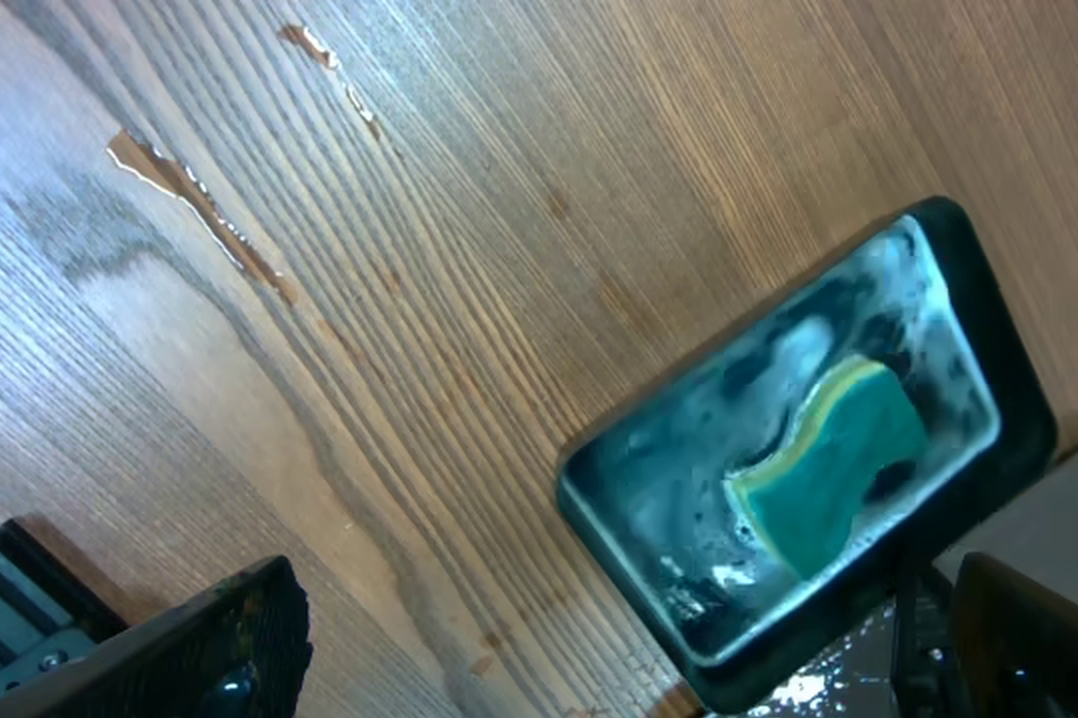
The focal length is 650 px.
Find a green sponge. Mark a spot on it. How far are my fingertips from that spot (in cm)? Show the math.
Where the fingertips would meet: pixel (623, 591), depth ~ 9.5 cm
Green sponge: pixel (857, 431), depth ~ 37.0 cm
Ahead = object depth - fingertip depth = 37.0 - 9.5 = 27.5 cm
Right of the fingertips ~ 13.1 cm
Down from the fingertips ~ 0.6 cm
Total distance = sqrt(ahead**2 + right**2 + down**2) = sqrt(27.5**2 + 13.1**2 + 0.6**2) = 30.5 cm
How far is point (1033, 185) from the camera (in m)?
0.411
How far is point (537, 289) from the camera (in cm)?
33.5
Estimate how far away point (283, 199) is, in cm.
29.8
